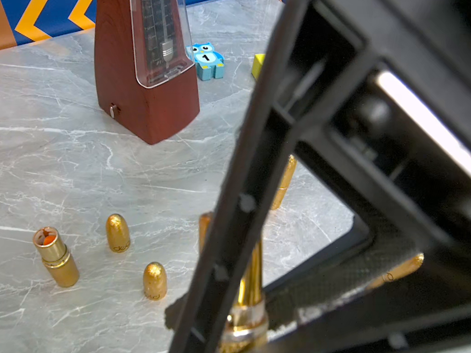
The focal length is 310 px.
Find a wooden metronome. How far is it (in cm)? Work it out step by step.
Location: (144, 65)
Edges: (94, 57), (190, 41)
Size in the image = √((190 − 94)² + (57 − 41)²) = 97 px
Actual size ≈ 10.8 cm
Depth = focal length × actual size ÷ size in the image = 310 × 10.8 ÷ 97 = 34.5 cm
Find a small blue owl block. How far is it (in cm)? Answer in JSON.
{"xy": [208, 58], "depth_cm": 46.7}
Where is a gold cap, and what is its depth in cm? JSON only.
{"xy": [117, 227], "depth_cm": 25.7}
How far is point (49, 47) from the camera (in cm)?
45.8
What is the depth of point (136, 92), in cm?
33.2
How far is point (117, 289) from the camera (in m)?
0.261
